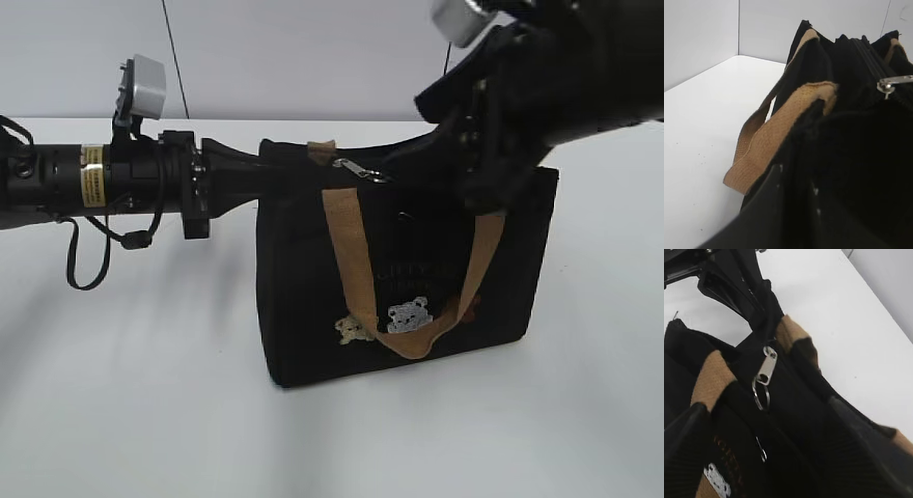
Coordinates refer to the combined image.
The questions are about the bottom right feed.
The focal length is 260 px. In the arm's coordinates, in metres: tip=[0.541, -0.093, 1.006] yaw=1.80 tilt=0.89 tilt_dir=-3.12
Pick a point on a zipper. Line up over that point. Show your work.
Zipper: pixel (765, 371)
Going straight down, the gripper lands at: (738, 451)
Offset right in the image ≈ 0.011 m
Offset up in the image ≈ 0.048 m
Image right, in the arm's axes = (cos(yaw), sin(yaw)) = (cos(1.80), sin(1.80)) = (-0.227, 0.974)
Image up, in the arm's axes = (-sin(yaw), cos(yaw)) = (-0.974, -0.227)
Move = offset right × image right + offset up × image up = 0.011 × (-0.227, 0.974) + 0.048 × (-0.974, -0.227) = (-0.049, 0.000) m
New position = tip + move = (0.541, -0.093) + (-0.049, 0.000) = (0.492, -0.093) m
Length of the move = √((-0.049)² + 0.000²) = 0.049 m
Lined up before the move (within 0.02 m)? 0.049 ≥ 0.02, so no
